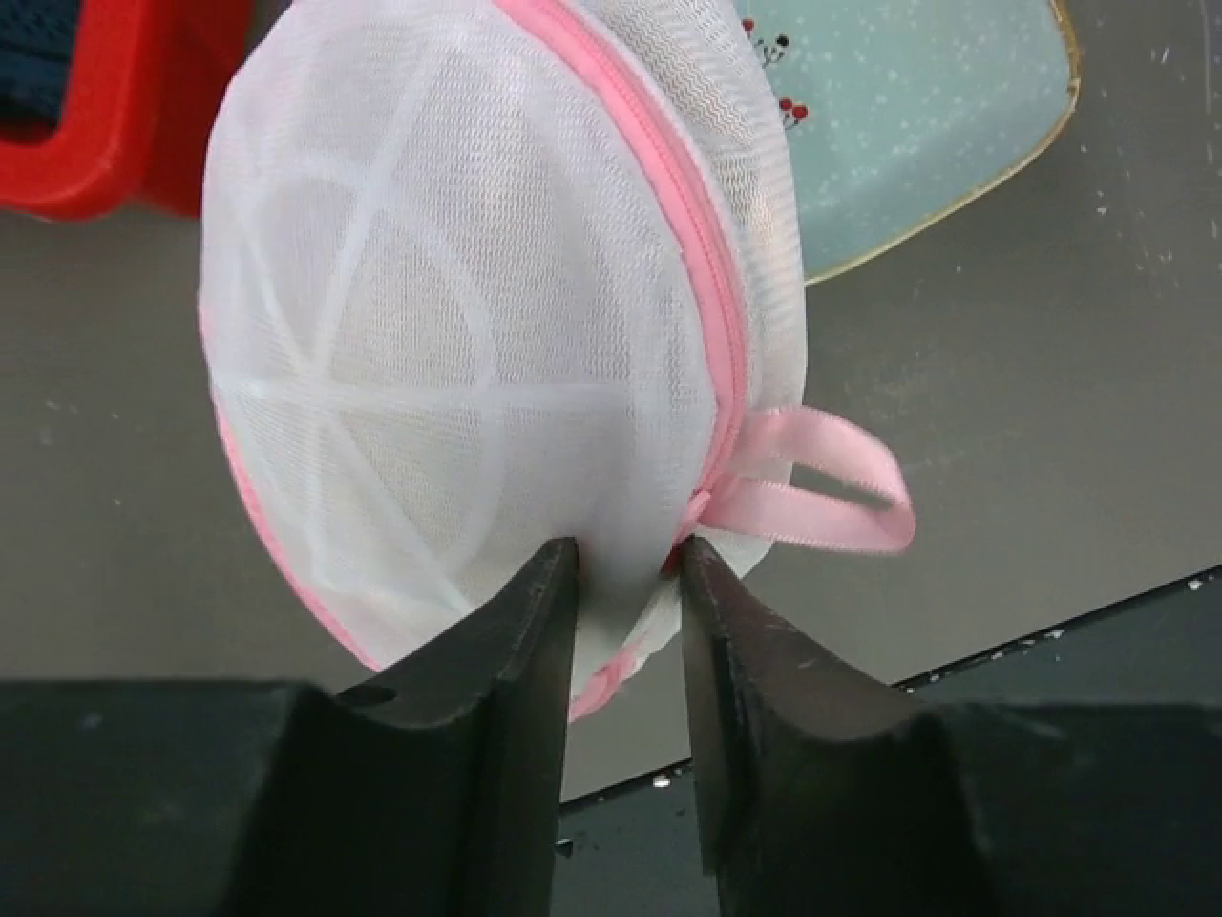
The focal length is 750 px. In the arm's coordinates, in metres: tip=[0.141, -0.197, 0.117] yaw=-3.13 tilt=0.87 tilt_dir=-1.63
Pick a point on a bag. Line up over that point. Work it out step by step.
Bag: pixel (503, 310)
Going straight down, the gripper lands at: (625, 555)
Error right in the picture ≈ -0.021 m
Error up in the picture ≈ 0.044 m
Picture right, in the arm's axes = (cos(yaw), sin(yaw)) = (cos(-3.13), sin(-3.13)) = (-1.000, -0.012)
Picture up, in the arm's axes = (-sin(yaw), cos(yaw)) = (0.012, -1.000)
Move = error right × picture right + error up × picture up = -0.021 × (-1.000, -0.012) + 0.044 × (0.012, -1.000) = (0.022, -0.044) m
Goal = tip + move = (0.141, -0.197) + (0.022, -0.044) = (0.163, -0.241) m
Distance to move = √(0.022² + (-0.044)²) = 0.049 m
Lined up before the move (within 0.02 m)? 0.049 ≥ 0.02, so no
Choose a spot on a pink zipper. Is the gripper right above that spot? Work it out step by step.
Pink zipper: pixel (673, 172)
Going straight down, the gripper lands at: (625, 555)
Error right in the picture ≈ 0.006 m
Error up in the picture ≈ 0.063 m
Picture right, in the arm's axes = (cos(yaw), sin(yaw)) = (cos(-3.13), sin(-3.13)) = (-1.000, -0.012)
Picture up, in the arm's axes = (-sin(yaw), cos(yaw)) = (0.012, -1.000)
Move = error right × picture right + error up × picture up = 0.006 × (-1.000, -0.012) + 0.063 × (0.012, -1.000) = (-0.005, -0.063) m
Goal = tip + move = (0.141, -0.197) + (-0.005, -0.063) = (0.136, -0.260) m
Distance to move = √((-0.005)² + (-0.063)²) = 0.063 m
Lined up (within 0.02 m)? 0.063 ≥ 0.02, so no
